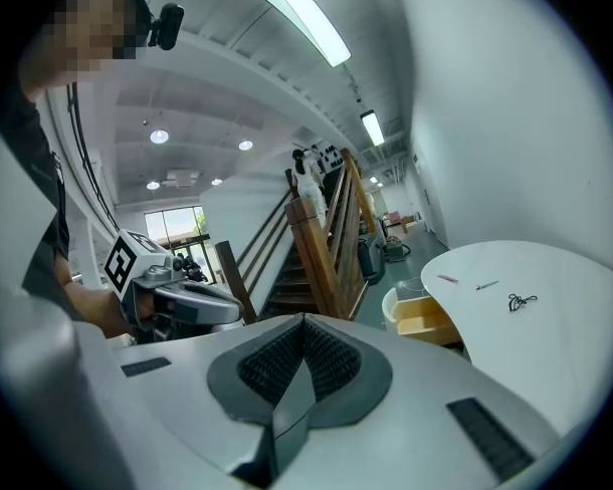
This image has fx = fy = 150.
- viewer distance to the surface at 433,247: 254.0 cm
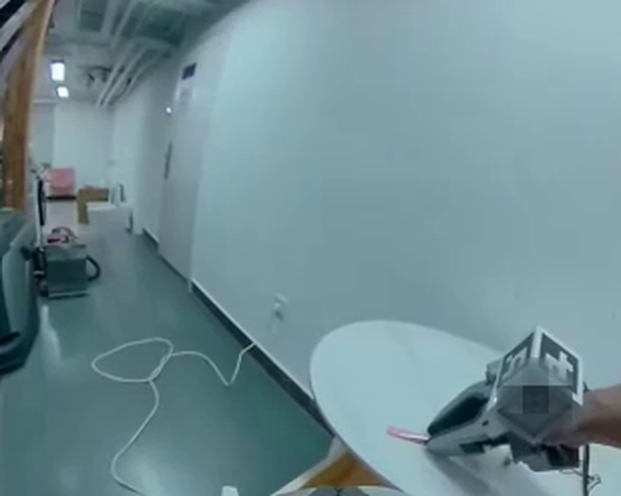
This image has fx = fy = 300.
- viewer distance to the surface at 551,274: 65.1 cm
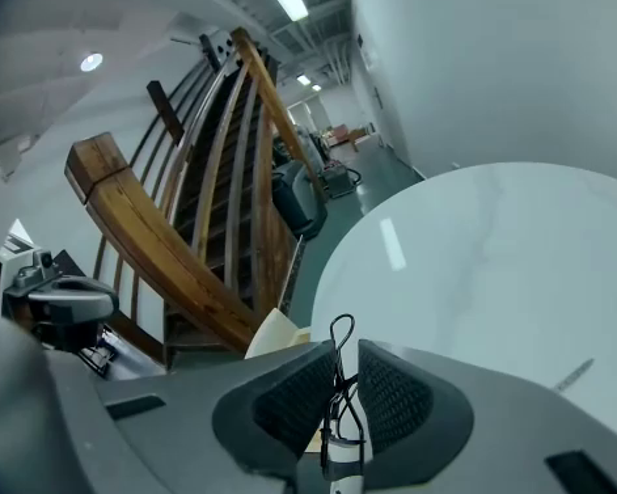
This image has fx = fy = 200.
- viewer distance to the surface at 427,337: 14.8 cm
